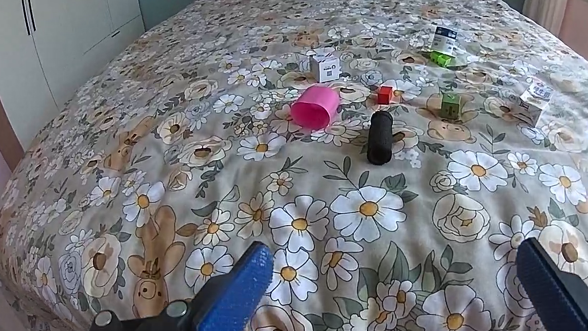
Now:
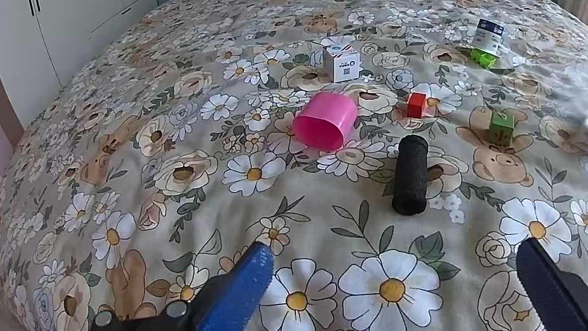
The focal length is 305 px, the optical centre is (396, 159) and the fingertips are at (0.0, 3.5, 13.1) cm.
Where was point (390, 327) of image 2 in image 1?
[368, 232]
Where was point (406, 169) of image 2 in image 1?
[376, 133]
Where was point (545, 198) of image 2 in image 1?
[485, 151]
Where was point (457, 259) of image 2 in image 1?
[416, 189]
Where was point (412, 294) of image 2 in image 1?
[383, 211]
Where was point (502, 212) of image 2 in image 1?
[449, 158]
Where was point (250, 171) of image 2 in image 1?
[258, 146]
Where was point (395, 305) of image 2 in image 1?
[371, 218]
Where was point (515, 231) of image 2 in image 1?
[460, 170]
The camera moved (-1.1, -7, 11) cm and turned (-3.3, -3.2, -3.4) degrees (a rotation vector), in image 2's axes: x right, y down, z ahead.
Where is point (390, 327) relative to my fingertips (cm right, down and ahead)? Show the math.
In image 1: (368, 232)
Lens distortion: too large to triangulate
Depth ≈ 20.6 cm
Right of the camera ≈ -0.5 cm
Down from the camera ≈ 12.7 cm
Offset = (right, down, depth) - fingertips = (-0.5, 12.7, 20.6) - (0.0, 3.5, 13.1) = (-0.5, 9.2, 7.5) cm
If I closed now, would that point be between the fingertips? no
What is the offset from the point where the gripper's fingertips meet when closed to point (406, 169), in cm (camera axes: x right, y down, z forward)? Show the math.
In image 1: (376, 133)
Lens distortion: small
Corrected for the turn = (376, 133) rotated by (3.3, 3.2, 3.4) degrees = (395, 115)
Parallax in y = 115 - 169 = -54 px
Pixels from centre = 115 - 159 = -44 px
Depth = (focal length × move down - pixels from centre × move ahead) / parallax = (305 × (-7) - (-44) × 11) / (-54) = (-2135 - (-484)) / (-54) = -1651 / (-54) = 30.6 cm
Right of the camera = (x - centre x) × depth / focal length = (406 - 396) × 30.6 / 305 = 1.0 cm
Down from the camera = (y - centre y) × depth / focal length = (169 - 159) × 30.6 / 305 = 1.0 cm
Offset = (right, down, depth) - fingertips = (1.0, 1.0, 30.6) - (0.0, 3.5, 13.1) = (1.0, -2.5, 17.5) cm
If I closed now, would that point be between the fingertips? no
